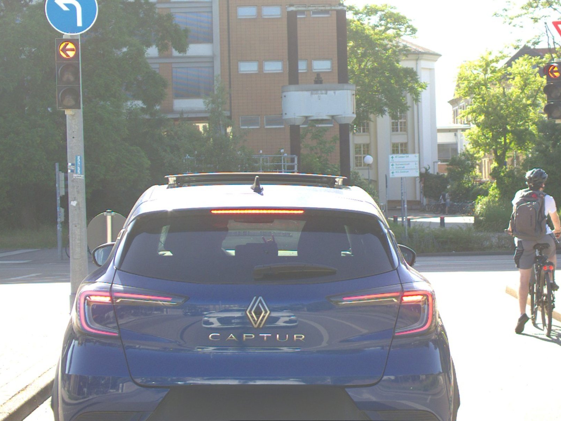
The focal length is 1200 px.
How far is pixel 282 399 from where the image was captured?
4.84m

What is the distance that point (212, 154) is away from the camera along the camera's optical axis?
42308 millimetres

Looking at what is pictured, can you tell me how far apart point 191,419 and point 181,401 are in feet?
0.29

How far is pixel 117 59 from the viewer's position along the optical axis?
54.3 metres

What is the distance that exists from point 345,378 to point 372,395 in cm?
13

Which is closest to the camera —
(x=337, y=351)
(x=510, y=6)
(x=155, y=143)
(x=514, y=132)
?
(x=337, y=351)

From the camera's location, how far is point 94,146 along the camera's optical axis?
2416 inches

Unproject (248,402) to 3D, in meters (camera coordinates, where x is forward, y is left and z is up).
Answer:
(4.90, 0.13, -0.78)

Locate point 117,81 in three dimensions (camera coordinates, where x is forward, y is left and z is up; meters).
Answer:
(53.50, 7.23, 5.70)

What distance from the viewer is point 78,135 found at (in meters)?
54.7

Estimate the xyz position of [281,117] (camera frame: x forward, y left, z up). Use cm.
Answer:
(7963, -3, 614)

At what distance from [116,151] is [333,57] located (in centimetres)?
2879

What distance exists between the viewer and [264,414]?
16.0 feet

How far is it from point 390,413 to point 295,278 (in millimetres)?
667

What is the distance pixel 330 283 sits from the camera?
4.95 metres

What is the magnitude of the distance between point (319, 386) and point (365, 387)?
185mm

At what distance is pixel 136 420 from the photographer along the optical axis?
190 inches

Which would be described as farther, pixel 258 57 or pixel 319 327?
pixel 258 57

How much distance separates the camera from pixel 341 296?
495 cm

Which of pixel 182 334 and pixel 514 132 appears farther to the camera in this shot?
pixel 514 132

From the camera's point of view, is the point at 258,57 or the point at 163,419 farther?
the point at 258,57

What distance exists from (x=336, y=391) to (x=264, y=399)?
0.29 m

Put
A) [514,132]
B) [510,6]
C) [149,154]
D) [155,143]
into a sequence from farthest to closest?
[514,132] > [510,6] > [155,143] > [149,154]
